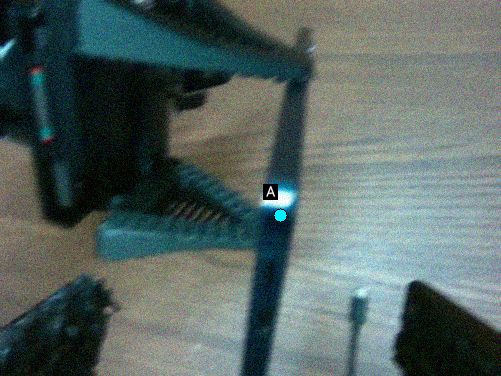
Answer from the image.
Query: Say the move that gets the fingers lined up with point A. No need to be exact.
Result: 1 centimeter to the right, 2 centimeters up
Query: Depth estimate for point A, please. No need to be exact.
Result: roughly 9 centimeters
